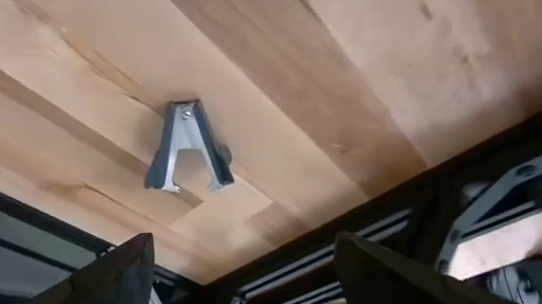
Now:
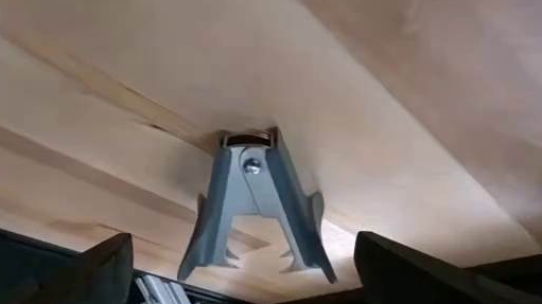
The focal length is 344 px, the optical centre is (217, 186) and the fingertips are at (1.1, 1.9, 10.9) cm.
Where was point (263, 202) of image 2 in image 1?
[193, 141]
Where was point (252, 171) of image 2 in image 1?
[186, 118]
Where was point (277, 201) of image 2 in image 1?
[202, 143]
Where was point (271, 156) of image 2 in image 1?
[196, 110]
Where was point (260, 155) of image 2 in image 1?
[190, 109]
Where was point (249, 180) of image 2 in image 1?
[185, 126]
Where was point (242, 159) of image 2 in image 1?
[181, 112]
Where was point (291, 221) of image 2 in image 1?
[210, 157]
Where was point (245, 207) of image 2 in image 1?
[183, 144]
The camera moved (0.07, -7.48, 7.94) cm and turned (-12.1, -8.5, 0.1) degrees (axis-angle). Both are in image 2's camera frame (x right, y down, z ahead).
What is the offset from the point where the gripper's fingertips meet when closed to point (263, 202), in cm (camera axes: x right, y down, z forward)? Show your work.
Match in image 1: (193, 141)
Lens distortion: small
Corrected for the turn = (193, 141) rotated by (12.1, 8.5, -0.1) degrees = (244, 64)
Shift in y = 64 - 202 = -138 px
Pixels from centre = 64 - 186 = -122 px
Depth = (focal length * move down - pixels from centre * move ahead) / shift = (344 * (-7.48) - (-122) * 7.94) / (-138) = (-2573.12 - (-968.68)) / (-138) = -1604.44 / (-138) = 11.6 cm
Right of the camera = (x - centre x) * depth / focal length = (263 - 217) * 11.6 / 344 = 1.6 cm
Down from the camera = (y - centre y) * depth / focal length = (202 - 186) * 11.6 / 344 = 0.5 cm
From the fingertips = (right, down, depth) - fingertips = (1.6, 0.5, 11.6) - (1.1, 1.9, 10.9) = (0.5, -1.4, 0.7) cm
Is that point where the fingertips would close? maybe
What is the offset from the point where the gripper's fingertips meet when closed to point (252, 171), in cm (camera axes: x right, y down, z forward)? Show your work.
Match in image 1: (186, 118)
Lens distortion: small
Corrected for the turn = (186, 118) rotated by (12.1, 8.5, -0.1) degrees = (237, 38)
Shift in y = 38 - 171 = -133 px
Pixels from centre = 38 - 186 = -148 px
Depth = (focal length * move down - pixels from centre * move ahead) / shift = (344 * (-7.48) - (-148) * 7.94) / (-133) = (-2573.12 - (-1175.12)) / (-133) = -1398 / (-133) = 10.5 cm
Right of the camera = (x - centre x) * depth / focal length = (252 - 217) * 10.5 / 344 = 1.1 cm
Down from the camera = (y - centre y) * depth / focal length = (171 - 186) * 10.5 / 344 = -0.5 cm
From the fingertips = (right, down, depth) - fingertips = (1.1, -0.5, 10.5) - (1.1, 1.9, 10.9) = (0.0, -2.4, -0.4) cm
Is that point where the fingertips would close? no
